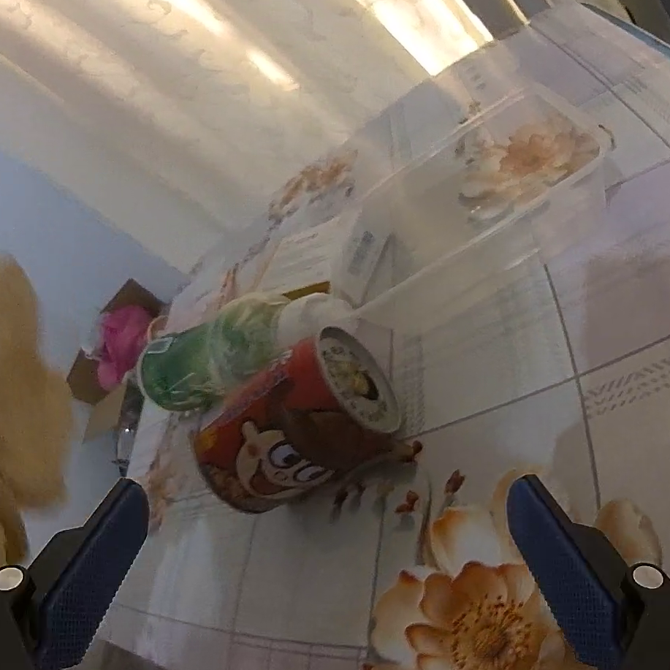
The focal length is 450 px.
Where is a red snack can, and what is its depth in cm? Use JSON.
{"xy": [318, 412], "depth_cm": 19.6}
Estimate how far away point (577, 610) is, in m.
0.07
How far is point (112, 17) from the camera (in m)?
0.84
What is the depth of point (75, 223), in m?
1.38
